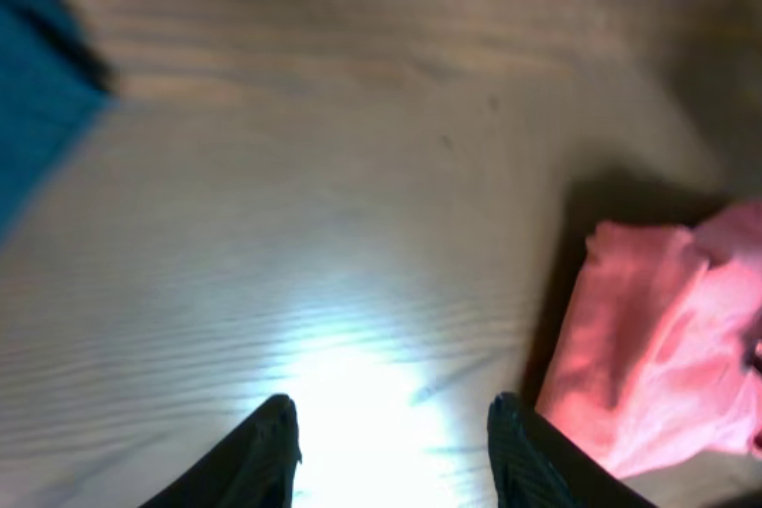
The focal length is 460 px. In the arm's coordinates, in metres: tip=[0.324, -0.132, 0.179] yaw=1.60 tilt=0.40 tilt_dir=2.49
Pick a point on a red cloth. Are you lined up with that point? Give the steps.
Red cloth: at (655, 392)
Going straight down, the gripper lands at: (312, 264)
Offset right in the picture ≈ 0.197 m
Offset up in the picture ≈ -0.076 m
Picture right, in the arm's axes = (cos(yaw), sin(yaw)) = (cos(1.60), sin(1.60)) = (-0.029, 1.000)
Picture up, in the arm's axes = (-sin(yaw), cos(yaw)) = (-1.000, -0.029)
Move = offset right · picture right + offset up · picture up = 0.197 · (-0.029, 1.000) + (-0.076) · (-1.000, -0.029) = (0.070, 0.199) m
New position = tip + move = (0.324, -0.132) + (0.070, 0.199) = (0.394, 0.067) m
Length of the move = √(0.070² + 0.199²) = 0.211 m
Lined up (within 0.02 m)? 0.211 ≥ 0.02, so no
